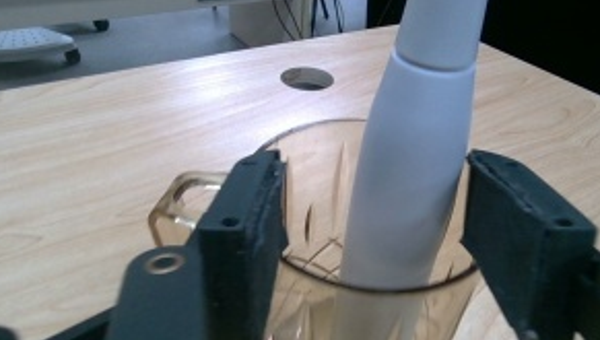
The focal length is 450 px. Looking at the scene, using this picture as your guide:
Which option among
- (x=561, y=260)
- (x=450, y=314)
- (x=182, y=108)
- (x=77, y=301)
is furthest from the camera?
(x=182, y=108)

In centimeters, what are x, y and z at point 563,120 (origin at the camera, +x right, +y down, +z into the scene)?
(23.4, -4.4, 38.1)

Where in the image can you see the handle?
(170, 205)

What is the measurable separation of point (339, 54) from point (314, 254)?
31.8cm

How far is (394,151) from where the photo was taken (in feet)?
0.297

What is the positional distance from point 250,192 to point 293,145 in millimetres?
81

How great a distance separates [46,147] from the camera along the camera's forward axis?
310mm

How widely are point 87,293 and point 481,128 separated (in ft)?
0.990

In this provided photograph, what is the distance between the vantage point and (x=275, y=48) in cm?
47.0

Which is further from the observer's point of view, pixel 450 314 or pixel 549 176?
pixel 549 176

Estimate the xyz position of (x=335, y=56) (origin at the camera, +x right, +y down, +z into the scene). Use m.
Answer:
(0.037, -0.118, 0.463)

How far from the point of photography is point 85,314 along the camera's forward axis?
21.0cm

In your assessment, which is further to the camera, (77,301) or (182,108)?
(182,108)

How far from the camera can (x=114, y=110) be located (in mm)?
353

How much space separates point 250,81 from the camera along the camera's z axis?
405mm

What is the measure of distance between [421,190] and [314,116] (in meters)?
0.274

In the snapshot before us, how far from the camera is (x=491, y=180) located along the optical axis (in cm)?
8.5

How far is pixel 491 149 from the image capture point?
33.6cm
